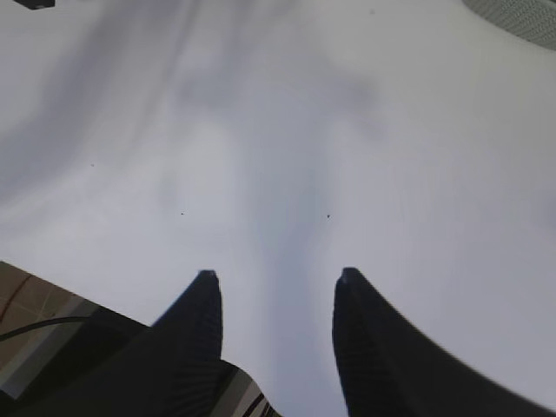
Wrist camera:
> Where along the depth axis is the spot at (135, 258), counting from the camera, in mm? Reply in plain English.
The camera sees the spot at (135, 258) at a depth of 384 mm.
> How far is the spot at (260, 282) from me, looking through this camera, in mm? Reply in plain English.
The estimated depth of the spot at (260, 282) from the camera is 373 mm.
> Is the spot at (496, 245) in excess of 300 mm from the lens?
yes
> So how far away from us is the spot at (55, 184) in this picture, in mm? Reply in plain English.
The z-distance from the camera to the spot at (55, 184) is 393 mm.
> How long would a straight line from the spot at (258, 180) to the spot at (55, 184) be, in mm? Reply in plain English.
The direct distance between the spot at (258, 180) and the spot at (55, 184) works out to 187 mm.
